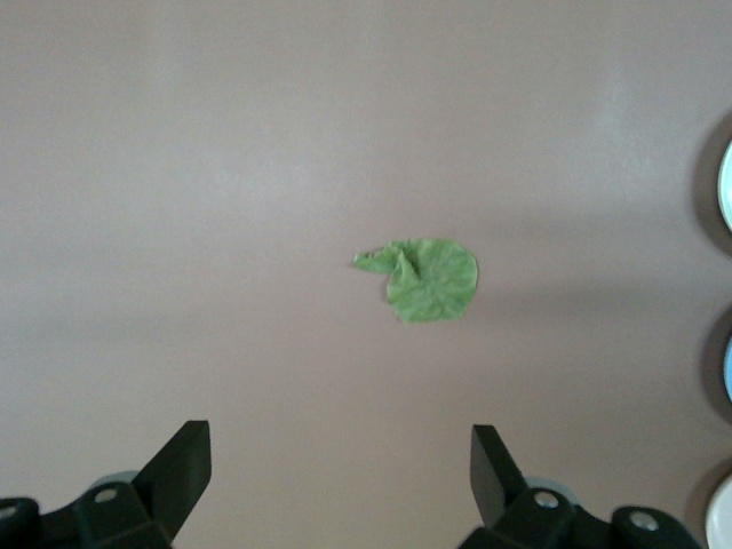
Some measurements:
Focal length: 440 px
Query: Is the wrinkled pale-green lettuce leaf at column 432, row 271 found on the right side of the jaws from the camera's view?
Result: yep
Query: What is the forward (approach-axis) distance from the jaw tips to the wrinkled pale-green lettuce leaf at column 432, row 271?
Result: 377 millimeters
